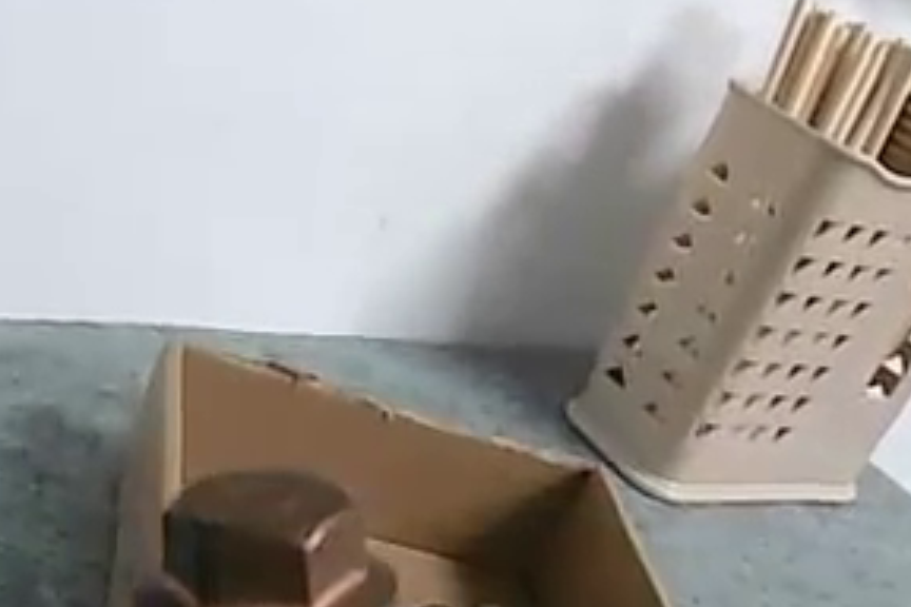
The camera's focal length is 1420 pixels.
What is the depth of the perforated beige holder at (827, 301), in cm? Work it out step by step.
True span ≈ 15.5 cm
Opposite edges: (701, 500), (878, 161)
Span in the image = sqrt((878 - 701)^2 + (500 - 161)^2) = 382 px
Distance from the camera = focal length * true span / span in the image = 1420 * 15.5 / 382 = 57.6 cm
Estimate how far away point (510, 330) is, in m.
0.659
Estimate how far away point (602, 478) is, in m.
0.463
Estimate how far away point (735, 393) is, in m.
0.567
